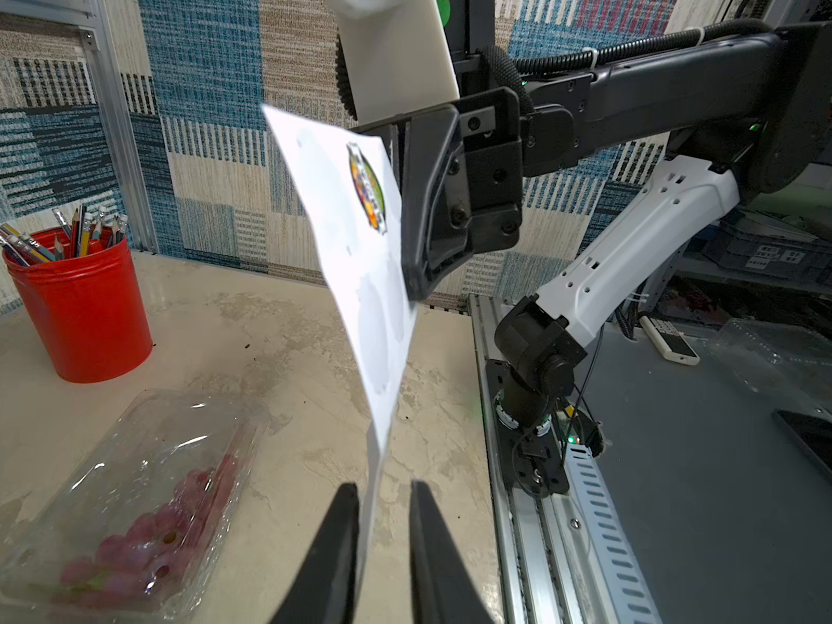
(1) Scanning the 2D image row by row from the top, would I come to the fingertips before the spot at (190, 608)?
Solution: Yes.
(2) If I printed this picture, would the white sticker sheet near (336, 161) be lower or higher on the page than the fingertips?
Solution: Higher.
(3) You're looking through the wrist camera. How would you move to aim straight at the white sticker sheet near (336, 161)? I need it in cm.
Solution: Left 1.1cm, up 7.9cm.
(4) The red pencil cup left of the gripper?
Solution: Yes.
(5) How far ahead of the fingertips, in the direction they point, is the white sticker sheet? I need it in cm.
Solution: 2.0cm.
